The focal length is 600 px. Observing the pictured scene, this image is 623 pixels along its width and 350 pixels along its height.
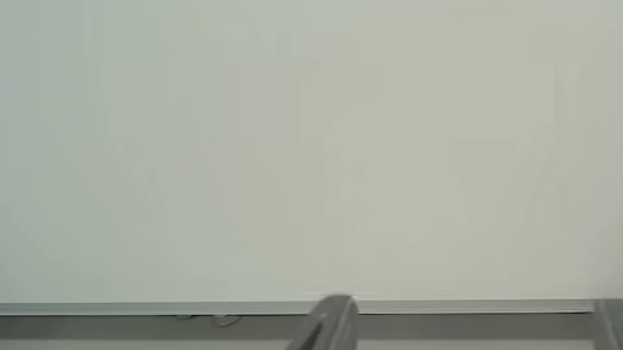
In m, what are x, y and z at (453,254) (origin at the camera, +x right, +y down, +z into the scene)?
(0.162, 0.090, 0.669)

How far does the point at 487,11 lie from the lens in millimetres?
554

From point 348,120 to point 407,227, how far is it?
5.44 inches

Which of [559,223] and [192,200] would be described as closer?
[559,223]

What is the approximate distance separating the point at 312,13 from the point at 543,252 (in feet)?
1.154

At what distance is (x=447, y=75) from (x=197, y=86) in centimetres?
25.8

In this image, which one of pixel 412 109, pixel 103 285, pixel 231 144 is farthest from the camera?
pixel 103 285

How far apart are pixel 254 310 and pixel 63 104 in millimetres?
314

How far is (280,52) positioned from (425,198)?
0.686 feet

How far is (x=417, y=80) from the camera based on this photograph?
600mm

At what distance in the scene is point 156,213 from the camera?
0.755m

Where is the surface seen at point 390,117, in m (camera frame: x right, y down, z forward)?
(0.082, -0.059, 0.624)

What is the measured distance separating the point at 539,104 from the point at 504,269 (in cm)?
20.0

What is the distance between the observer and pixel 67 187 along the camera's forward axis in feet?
2.530

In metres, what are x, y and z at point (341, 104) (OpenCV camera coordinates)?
(0.033, -0.071, 0.632)

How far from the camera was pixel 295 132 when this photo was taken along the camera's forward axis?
660mm

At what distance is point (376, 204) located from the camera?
0.669 m

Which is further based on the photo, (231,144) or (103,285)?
(103,285)

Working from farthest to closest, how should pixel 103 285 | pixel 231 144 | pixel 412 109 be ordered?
pixel 103 285, pixel 231 144, pixel 412 109

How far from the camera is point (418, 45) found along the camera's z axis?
1.923 feet

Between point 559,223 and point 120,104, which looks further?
point 120,104

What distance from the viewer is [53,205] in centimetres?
78.8

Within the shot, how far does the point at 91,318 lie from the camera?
0.962 meters
